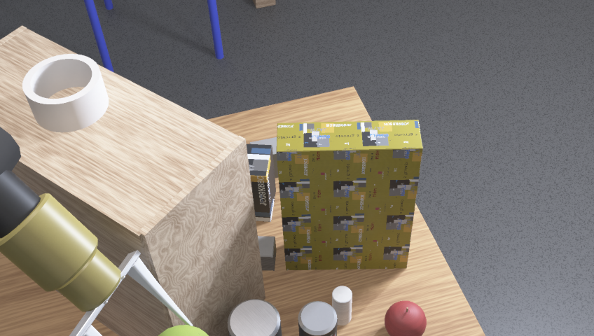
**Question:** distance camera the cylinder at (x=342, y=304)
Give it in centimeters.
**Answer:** 107.9

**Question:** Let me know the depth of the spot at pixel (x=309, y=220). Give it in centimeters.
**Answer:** 109.6

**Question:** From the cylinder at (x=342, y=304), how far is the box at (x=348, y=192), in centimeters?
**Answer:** 17.0

